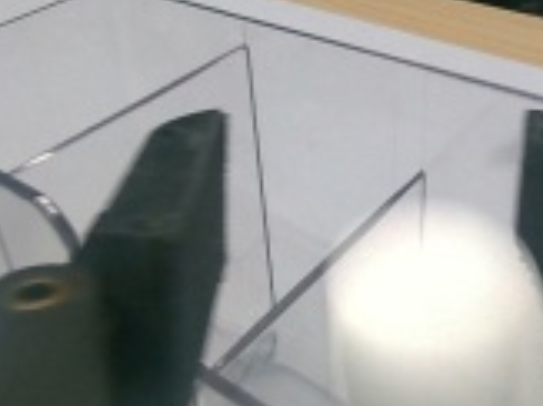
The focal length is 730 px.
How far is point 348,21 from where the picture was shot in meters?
0.379

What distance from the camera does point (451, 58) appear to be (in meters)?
0.331

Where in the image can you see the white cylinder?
(428, 341)

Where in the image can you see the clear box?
(38,61)

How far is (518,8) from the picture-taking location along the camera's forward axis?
1716 millimetres

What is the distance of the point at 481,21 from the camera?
408mm

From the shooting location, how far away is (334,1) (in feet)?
1.473
